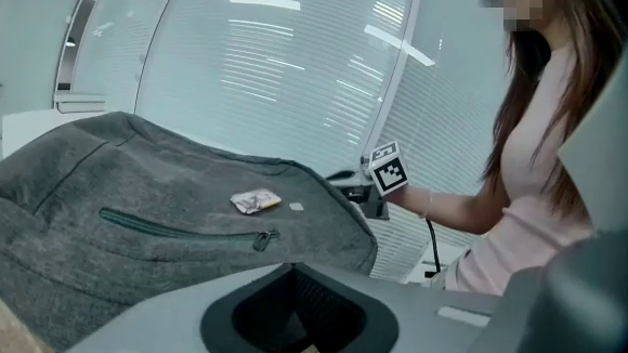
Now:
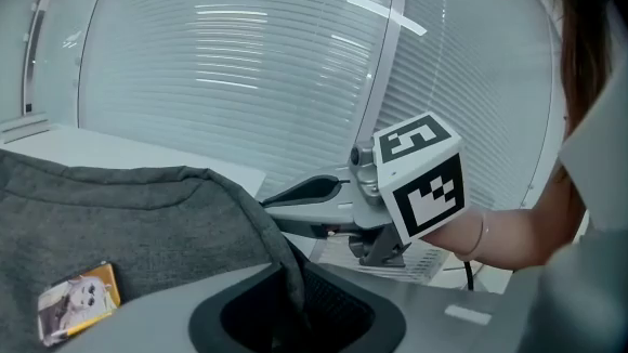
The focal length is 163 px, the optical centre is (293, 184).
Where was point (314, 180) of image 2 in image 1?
[341, 172]
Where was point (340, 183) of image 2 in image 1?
[354, 172]
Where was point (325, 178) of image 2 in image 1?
[347, 171]
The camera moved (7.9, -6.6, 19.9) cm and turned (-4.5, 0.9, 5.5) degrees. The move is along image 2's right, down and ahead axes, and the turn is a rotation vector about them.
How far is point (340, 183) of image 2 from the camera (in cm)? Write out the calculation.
Match in image 1: (354, 172)
Lens distortion: small
Without the rotation = (354, 172) rotated by (4.5, -0.9, -5.5) degrees = (350, 153)
Shift in y = 153 - 183 = -30 px
Pixels from centre = 153 - 184 = -31 px
Depth = (focal length × move down - pixels from centre × move ahead) / shift = (163 × (-6.6) - (-31) × 19.9) / (-30) = (-1075.8 - (-616.9)) / (-30) = -458.9 / (-30) = 15.3 cm
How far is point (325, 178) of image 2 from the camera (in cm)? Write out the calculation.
Match in image 1: (347, 171)
Lens distortion: small
Without the rotation = (347, 171) rotated by (4.5, -0.9, -5.5) degrees = (343, 153)
Shift in y = 153 - 178 = -25 px
Pixels from centre = 153 - 184 = -31 px
Depth = (focal length × move down - pixels from centre × move ahead) / shift = (163 × (-6.6) - (-31) × 19.9) / (-25) = (-1075.8 - (-616.9)) / (-25) = -458.9 / (-25) = 18.4 cm
